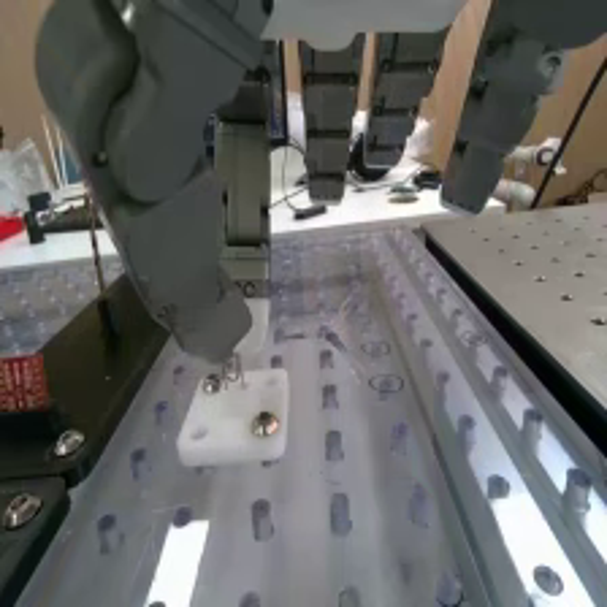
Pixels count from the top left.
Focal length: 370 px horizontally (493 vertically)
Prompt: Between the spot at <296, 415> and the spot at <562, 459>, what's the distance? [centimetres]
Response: Best guess: 9.3 centimetres.

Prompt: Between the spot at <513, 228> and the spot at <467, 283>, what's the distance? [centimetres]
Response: Best guess: 9.9 centimetres.

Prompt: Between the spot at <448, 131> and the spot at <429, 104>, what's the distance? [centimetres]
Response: Best guess: 18.5 centimetres.

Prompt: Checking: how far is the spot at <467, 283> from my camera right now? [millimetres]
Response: Looks like 255 millimetres.

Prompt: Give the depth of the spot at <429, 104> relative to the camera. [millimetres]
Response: Somewhere near 2335 millimetres.

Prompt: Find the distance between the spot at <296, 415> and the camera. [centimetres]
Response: 15.1 centimetres, roughly.

